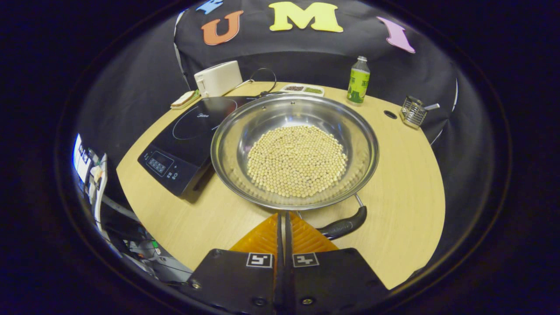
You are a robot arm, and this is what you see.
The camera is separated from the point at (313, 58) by 50 centimeters.
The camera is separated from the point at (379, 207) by 19 centimeters.
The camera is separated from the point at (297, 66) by 56 centimeters.
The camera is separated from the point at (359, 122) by 22 centimeters.
